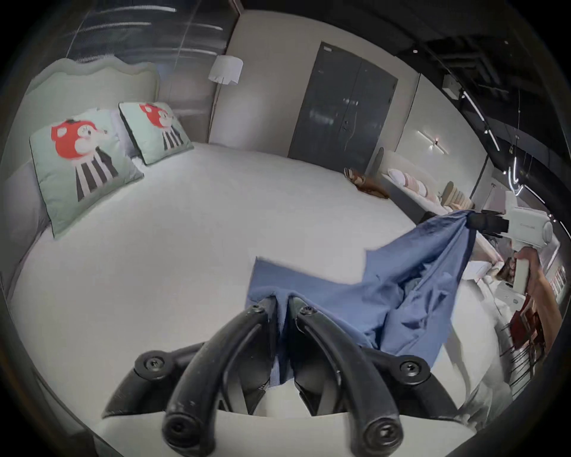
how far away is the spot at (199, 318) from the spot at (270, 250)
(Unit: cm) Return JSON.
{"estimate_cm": 20.6}
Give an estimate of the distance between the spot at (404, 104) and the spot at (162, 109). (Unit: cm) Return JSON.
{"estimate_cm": 357.9}
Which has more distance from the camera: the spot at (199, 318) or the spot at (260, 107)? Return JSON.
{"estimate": "spot at (260, 107)"}
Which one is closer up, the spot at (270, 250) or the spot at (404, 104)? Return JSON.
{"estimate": "spot at (270, 250)"}
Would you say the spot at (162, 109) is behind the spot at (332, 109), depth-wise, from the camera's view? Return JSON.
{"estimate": false}
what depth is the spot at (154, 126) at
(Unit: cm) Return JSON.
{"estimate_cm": 58.2}
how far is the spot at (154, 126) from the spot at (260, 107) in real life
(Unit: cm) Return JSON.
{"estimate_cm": 210.3}
